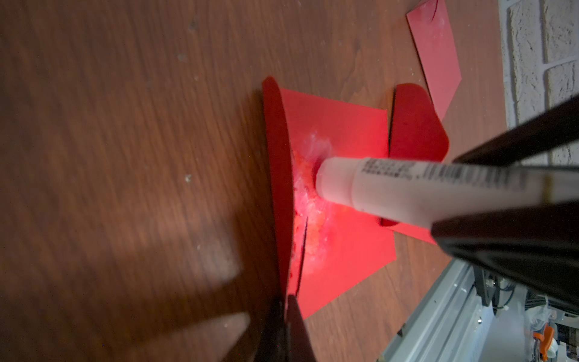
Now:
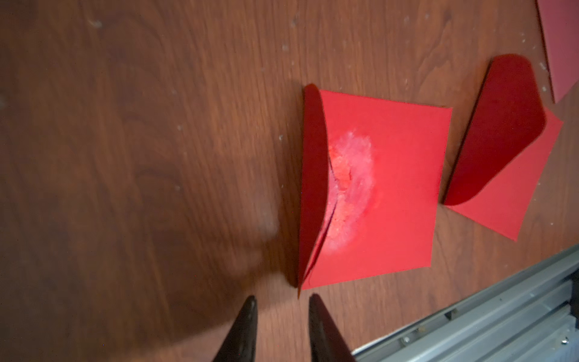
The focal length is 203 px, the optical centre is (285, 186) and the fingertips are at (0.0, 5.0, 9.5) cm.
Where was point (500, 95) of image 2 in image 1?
[408, 118]
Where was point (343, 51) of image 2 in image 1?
[261, 68]
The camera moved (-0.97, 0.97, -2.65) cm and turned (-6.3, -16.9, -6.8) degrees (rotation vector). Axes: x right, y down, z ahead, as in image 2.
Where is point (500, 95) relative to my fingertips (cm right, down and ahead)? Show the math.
In image 1: (408, 118)
Lens distortion: small
Corrected for the turn = (408, 118) rotated by (6.3, 16.9, 6.8) degrees = (534, 92)
Shift in x = 534 - 500 = 34 px
Pixels from centre = 534 - 285 = 249 px
Depth = (focal length · move right - pixels from centre · move ahead) / shift = (203 · (-0.97) - 249 · (-2.65)) / 34 = (-196.91 - (-659.85)) / 34 = 462.94 / 34 = 13.6 cm
Right of the camera ≈ 14.5 cm
Down from the camera ≈ -5.7 cm
Offset = (right, down, depth) - fingertips = (14.5, -5.7, 13.6) - (0.0, 5.0, 9.5) = (14.5, -10.7, 4.1) cm
Would closing now pinch that exact spot? no
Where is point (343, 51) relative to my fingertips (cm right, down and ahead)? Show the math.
In image 1: (261, 68)
Lens distortion: small, but non-square pixels can throw off triangulation
Estimated depth ≈ 11.5 cm
Right of the camera ≈ 3.3 cm
Down from the camera ≈ -7.2 cm
Offset = (right, down, depth) - fingertips = (3.3, -7.2, 11.5) - (0.0, 5.0, 9.5) = (3.3, -12.2, 2.0) cm
Would closing now pinch that exact spot? no
